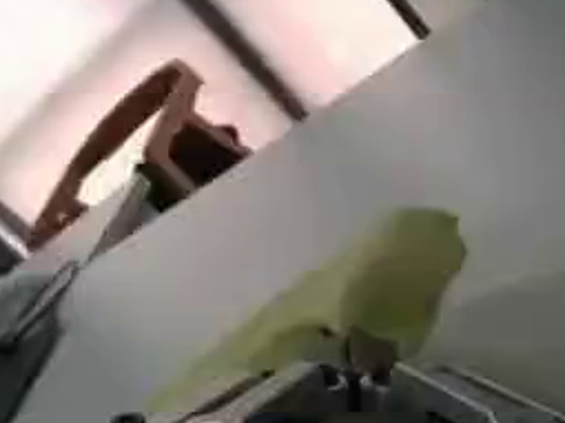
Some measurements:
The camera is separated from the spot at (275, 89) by 2049 mm.
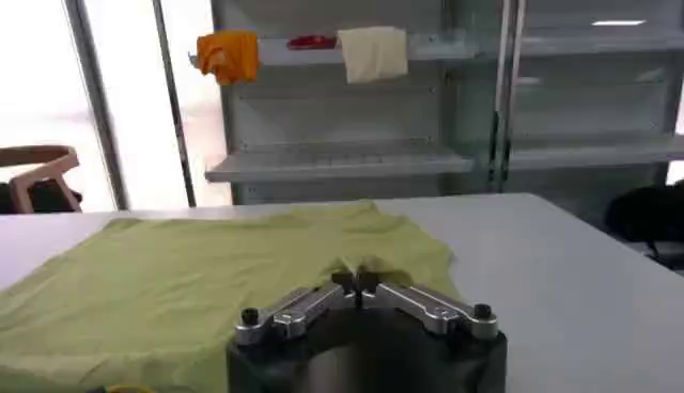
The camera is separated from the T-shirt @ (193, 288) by 390 mm.
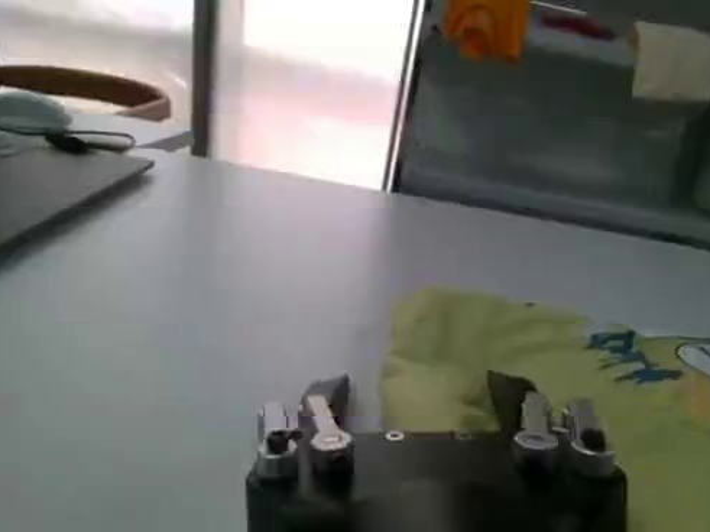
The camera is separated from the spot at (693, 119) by 1407 mm.
